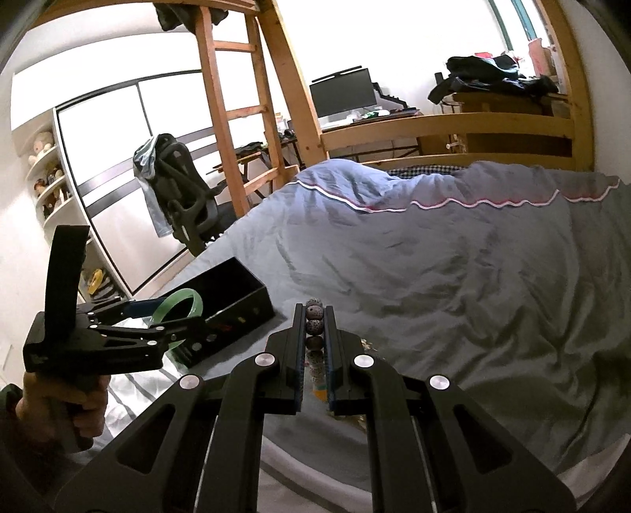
Query: What's the depth to pixel 195,63?
(A) 408.8cm
(B) 189.9cm
Result: (B)
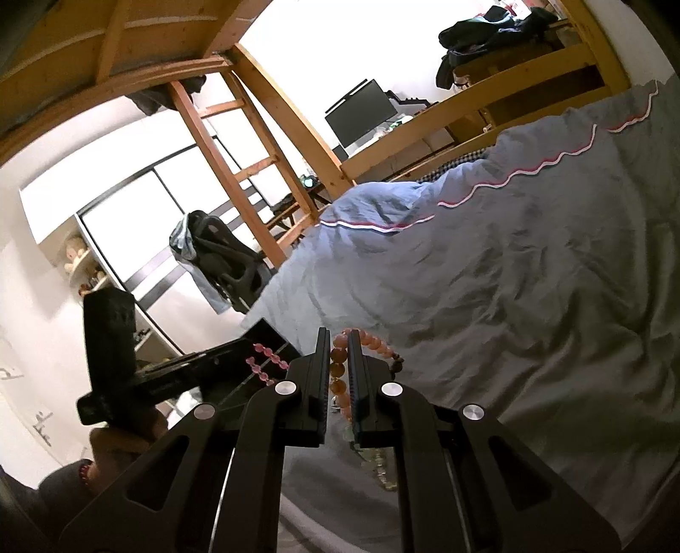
Query: What's the depth to pixel 252,200?
(A) 270.7cm
(B) 138.2cm
Result: (A)
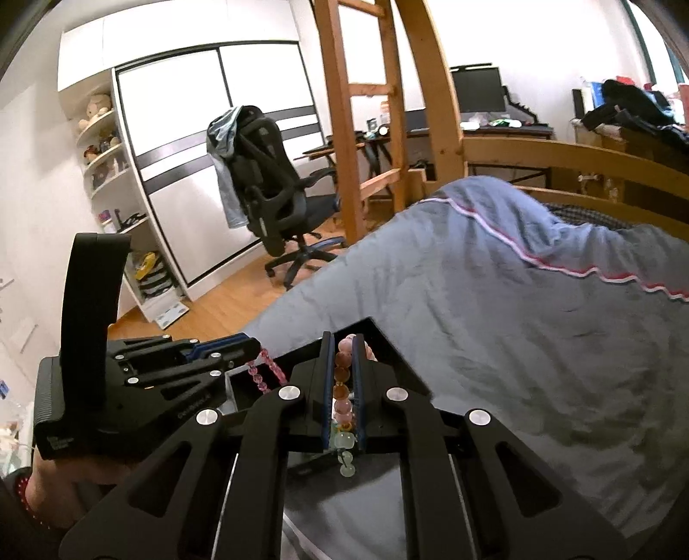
Query: What's the depth to pixel 498,266?
(A) 37.7cm
(B) 20.4cm
Result: (A)
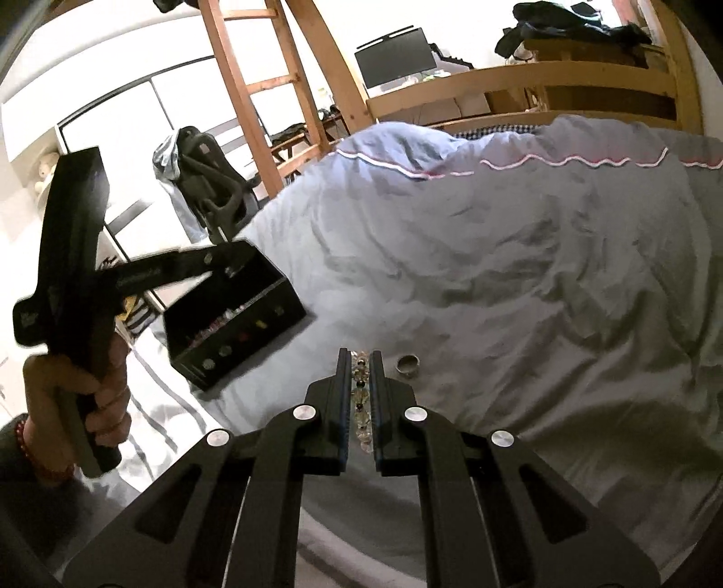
Query: What's the depth to pixel 457,240?
(A) 74.2cm
(B) 30.0cm
(C) 19.0cm
(D) 47.2cm
Result: (B)
